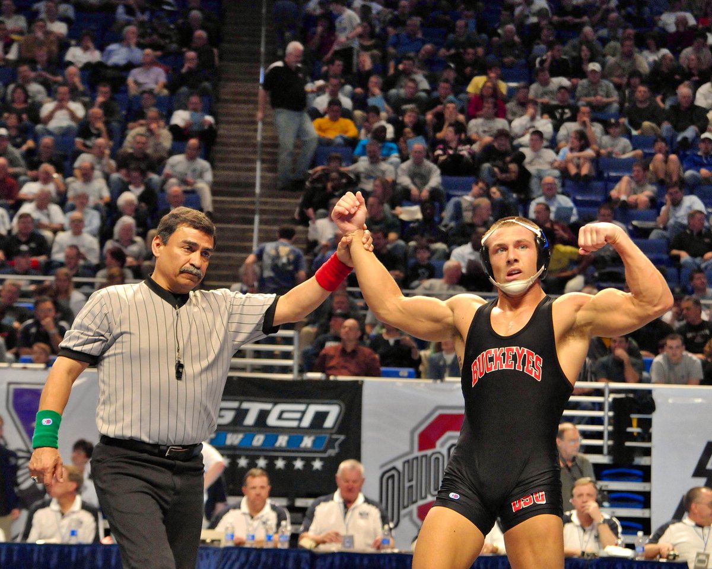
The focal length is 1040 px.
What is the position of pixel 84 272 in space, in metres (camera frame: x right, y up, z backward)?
(-2.88, 0.12, -11.05)

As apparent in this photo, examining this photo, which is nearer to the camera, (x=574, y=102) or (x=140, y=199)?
(x=140, y=199)

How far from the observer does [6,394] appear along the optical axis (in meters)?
9.09

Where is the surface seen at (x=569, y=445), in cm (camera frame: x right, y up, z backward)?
(175, -132, -853)

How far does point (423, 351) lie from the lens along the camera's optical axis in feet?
33.2

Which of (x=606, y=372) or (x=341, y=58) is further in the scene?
(x=341, y=58)

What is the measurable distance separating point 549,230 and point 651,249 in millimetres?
1345

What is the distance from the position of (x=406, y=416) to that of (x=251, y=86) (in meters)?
7.89

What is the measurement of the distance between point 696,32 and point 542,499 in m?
13.0

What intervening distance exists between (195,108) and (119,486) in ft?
33.2

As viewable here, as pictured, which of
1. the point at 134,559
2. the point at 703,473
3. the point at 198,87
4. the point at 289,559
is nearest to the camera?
the point at 134,559

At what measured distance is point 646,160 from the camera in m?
12.7

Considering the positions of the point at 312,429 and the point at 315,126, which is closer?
the point at 312,429

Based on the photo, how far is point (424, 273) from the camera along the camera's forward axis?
11.0 metres

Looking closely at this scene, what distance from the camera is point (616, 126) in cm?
1335

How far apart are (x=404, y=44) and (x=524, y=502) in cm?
1227

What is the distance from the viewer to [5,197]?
1213 centimetres

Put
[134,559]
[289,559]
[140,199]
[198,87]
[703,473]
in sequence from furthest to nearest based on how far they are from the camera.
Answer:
[198,87]
[140,199]
[703,473]
[289,559]
[134,559]

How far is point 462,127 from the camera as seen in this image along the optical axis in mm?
13219

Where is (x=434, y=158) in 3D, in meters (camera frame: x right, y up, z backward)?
(0.98, 1.57, -12.98)

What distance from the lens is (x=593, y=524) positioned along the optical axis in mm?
7836

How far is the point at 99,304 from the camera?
4.19 metres

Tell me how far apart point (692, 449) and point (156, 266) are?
5995 mm
